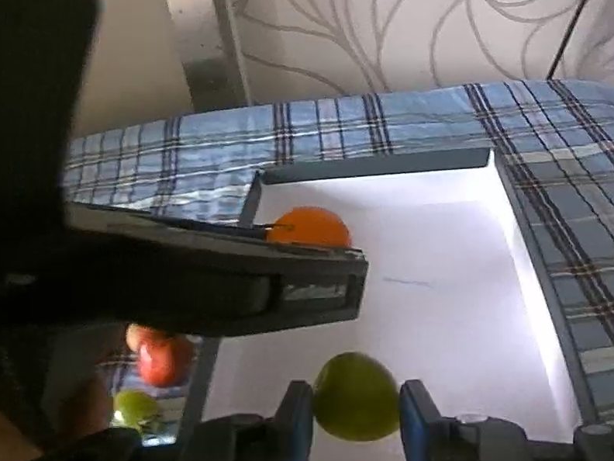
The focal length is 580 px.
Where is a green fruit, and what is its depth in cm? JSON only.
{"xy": [353, 391], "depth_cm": 14.4}
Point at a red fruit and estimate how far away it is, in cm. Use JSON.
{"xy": [163, 363], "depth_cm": 29.3}
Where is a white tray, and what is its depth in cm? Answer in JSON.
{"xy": [457, 313], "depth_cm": 32.3}
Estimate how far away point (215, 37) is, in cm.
57.7
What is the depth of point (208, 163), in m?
0.502
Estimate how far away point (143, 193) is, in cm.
48.2
